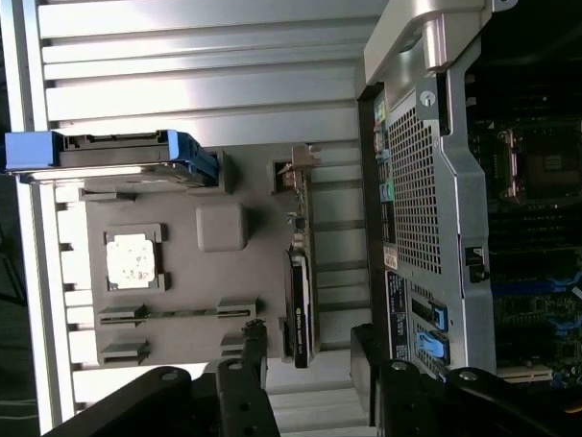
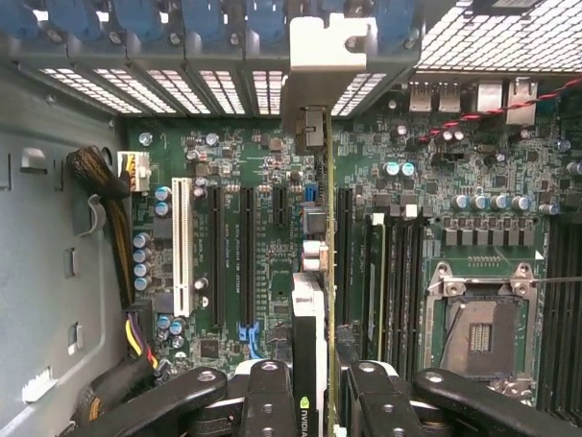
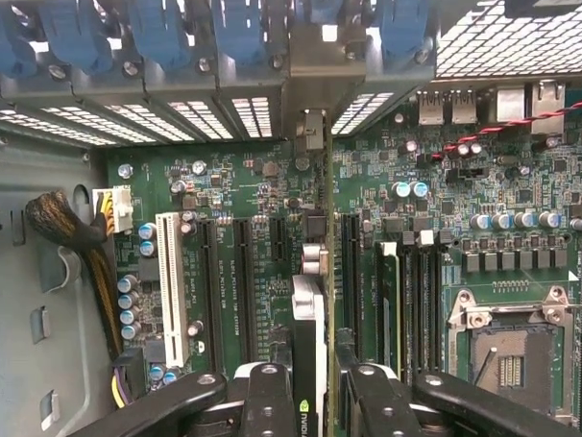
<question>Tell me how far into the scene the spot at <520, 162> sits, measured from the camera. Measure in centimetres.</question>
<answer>21.9 centimetres.</answer>
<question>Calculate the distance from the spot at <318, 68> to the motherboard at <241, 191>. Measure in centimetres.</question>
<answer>12.0 centimetres.</answer>
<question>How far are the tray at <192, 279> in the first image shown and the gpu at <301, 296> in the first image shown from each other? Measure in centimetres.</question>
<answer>12.5 centimetres.</answer>
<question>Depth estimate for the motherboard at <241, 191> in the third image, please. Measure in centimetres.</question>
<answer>21.6 centimetres.</answer>
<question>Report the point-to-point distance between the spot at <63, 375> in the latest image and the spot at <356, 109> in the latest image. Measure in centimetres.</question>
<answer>17.8 centimetres.</answer>
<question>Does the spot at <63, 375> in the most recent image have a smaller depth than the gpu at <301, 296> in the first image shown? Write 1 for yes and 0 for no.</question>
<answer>1</answer>
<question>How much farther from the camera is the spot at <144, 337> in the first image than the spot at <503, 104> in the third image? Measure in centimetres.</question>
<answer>16.9 centimetres.</answer>
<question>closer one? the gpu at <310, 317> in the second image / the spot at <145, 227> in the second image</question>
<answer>The gpu at <310, 317> in the second image.</answer>
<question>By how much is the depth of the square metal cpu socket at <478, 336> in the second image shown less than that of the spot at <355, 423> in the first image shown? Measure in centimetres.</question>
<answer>11.7 centimetres.</answer>
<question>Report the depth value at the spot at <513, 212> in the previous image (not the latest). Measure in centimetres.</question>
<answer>25.0 centimetres.</answer>
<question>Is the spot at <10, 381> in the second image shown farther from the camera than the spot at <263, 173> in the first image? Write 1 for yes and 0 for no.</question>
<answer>0</answer>
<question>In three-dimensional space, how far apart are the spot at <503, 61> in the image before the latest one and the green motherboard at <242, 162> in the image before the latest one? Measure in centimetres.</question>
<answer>15.4 centimetres.</answer>
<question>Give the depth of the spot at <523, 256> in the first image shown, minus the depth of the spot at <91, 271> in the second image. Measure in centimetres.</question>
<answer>15.1 centimetres.</answer>
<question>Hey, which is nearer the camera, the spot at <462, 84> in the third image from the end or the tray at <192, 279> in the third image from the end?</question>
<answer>The spot at <462, 84> in the third image from the end.</answer>
